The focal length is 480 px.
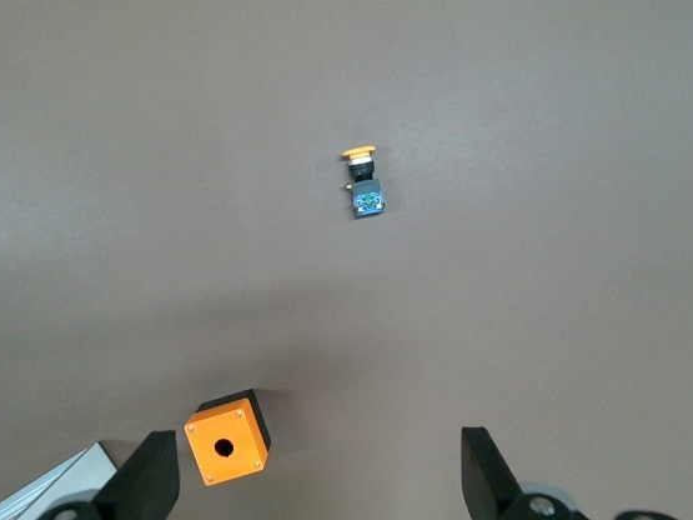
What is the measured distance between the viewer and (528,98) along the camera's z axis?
566 mm

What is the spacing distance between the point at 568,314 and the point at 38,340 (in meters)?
0.66

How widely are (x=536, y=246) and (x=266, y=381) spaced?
14.67 inches

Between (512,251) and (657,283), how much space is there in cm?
18.6

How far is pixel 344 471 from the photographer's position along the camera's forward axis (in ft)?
2.04

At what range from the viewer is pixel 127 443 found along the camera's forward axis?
61.5cm

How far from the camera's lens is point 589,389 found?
0.60m

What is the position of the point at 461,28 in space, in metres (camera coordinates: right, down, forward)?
(0.133, -0.269, 0.557)

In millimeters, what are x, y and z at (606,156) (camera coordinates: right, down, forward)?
(311, -123, 573)

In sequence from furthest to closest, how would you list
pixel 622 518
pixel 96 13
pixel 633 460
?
pixel 633 460
pixel 96 13
pixel 622 518

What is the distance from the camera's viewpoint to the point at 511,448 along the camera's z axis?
61.4 centimetres

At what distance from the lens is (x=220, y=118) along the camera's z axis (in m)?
0.57

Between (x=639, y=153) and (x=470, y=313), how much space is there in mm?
279

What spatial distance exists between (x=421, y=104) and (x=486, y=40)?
0.342 feet

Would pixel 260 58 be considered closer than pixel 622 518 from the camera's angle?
No

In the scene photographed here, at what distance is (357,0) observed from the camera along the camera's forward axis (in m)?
0.55

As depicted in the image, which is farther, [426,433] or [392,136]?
[426,433]

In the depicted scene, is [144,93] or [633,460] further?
[633,460]

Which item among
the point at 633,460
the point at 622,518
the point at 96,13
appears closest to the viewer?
the point at 622,518

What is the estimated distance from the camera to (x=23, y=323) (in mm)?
599

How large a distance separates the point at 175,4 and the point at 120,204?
0.792 ft

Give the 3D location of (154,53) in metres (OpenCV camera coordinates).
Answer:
(-0.224, -0.241, 0.563)

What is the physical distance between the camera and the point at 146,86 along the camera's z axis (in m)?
0.57
